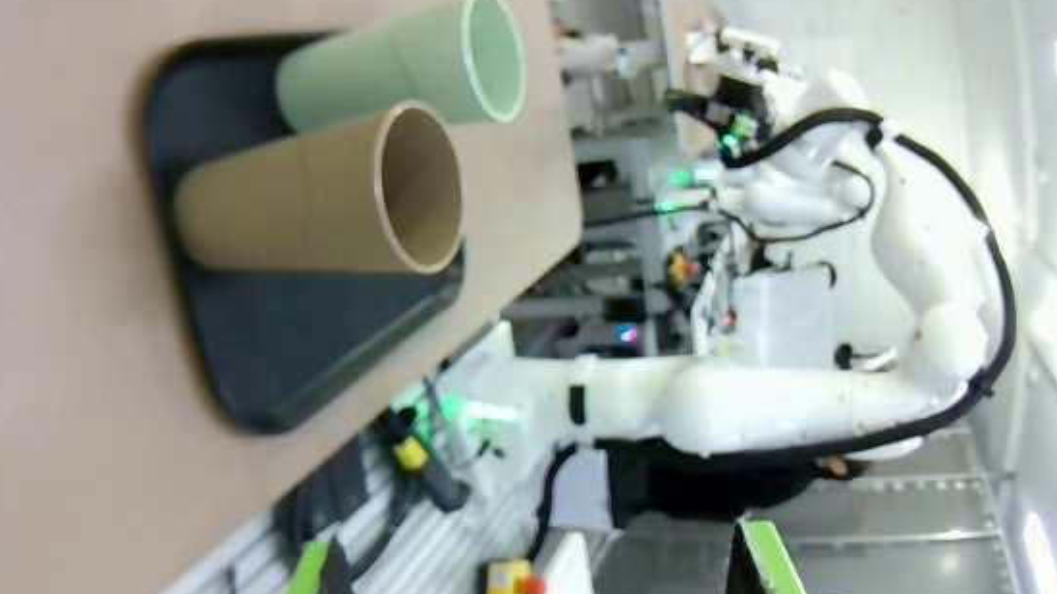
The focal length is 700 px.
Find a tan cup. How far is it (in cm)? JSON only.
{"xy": [355, 197], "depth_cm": 31.5}
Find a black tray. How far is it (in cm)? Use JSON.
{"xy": [286, 338], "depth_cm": 48.0}
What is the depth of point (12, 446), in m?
0.29
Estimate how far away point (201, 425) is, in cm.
40.9
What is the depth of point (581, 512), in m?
2.52
